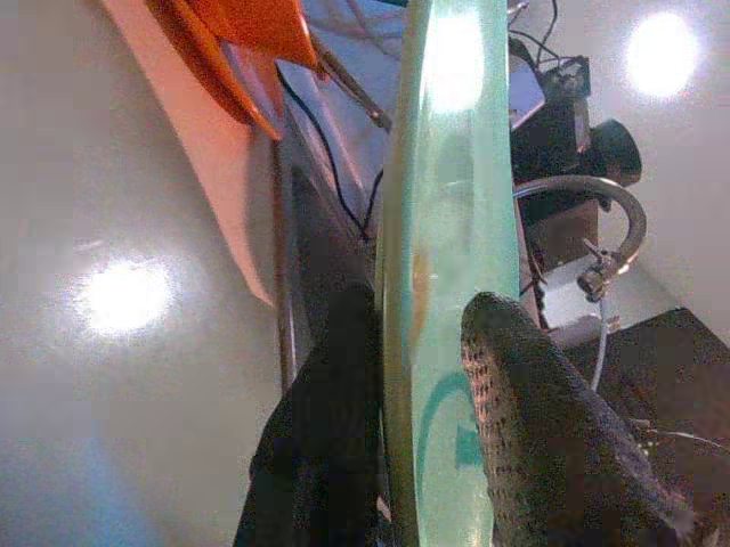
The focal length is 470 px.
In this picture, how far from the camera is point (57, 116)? ~12 cm
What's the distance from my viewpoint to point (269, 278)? ~24 cm
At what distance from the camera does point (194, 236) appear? ~18 cm
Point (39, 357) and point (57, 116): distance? ~7 cm
